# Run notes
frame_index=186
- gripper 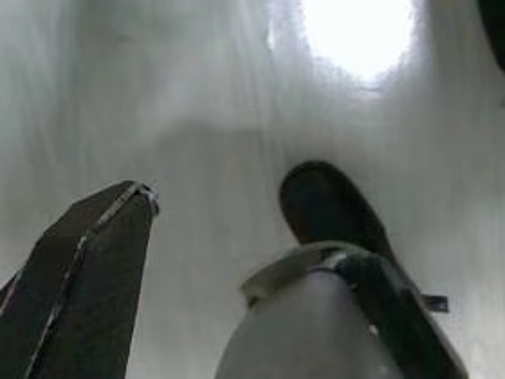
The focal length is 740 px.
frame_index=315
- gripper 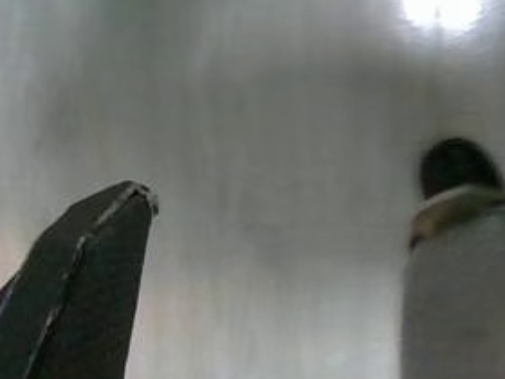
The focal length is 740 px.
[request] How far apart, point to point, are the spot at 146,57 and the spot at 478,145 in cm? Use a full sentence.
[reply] Between the spot at 146,57 and the spot at 478,145, the distance is 28.7 cm.
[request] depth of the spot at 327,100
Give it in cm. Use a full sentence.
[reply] From the viewpoint of this photo, the spot at 327,100 is 60.8 cm away.
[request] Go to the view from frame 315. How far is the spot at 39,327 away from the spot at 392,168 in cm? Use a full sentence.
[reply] Between the spot at 39,327 and the spot at 392,168, the distance is 55.9 cm.
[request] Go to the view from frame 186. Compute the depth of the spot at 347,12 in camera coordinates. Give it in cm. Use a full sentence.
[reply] Seen from the camera, the spot at 347,12 lies at a depth of 60.8 cm.
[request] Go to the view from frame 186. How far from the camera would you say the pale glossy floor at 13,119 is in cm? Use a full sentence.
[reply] The camera's distance to the pale glossy floor at 13,119 comes out to 63.8 cm.
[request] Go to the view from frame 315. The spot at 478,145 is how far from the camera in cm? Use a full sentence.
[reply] In camera coordinates, the spot at 478,145 has a depth of 60.3 cm.
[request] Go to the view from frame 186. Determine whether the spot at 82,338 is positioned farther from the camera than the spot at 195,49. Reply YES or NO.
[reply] NO
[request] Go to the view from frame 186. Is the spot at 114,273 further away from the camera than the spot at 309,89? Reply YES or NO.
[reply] NO
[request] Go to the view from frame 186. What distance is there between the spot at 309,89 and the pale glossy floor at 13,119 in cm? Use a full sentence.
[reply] The segment joining the spot at 309,89 and the pale glossy floor at 13,119 has a length of 25.1 cm.
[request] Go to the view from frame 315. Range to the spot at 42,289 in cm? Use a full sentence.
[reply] Judging by eye, the spot at 42,289 is 8.1 cm from the camera.
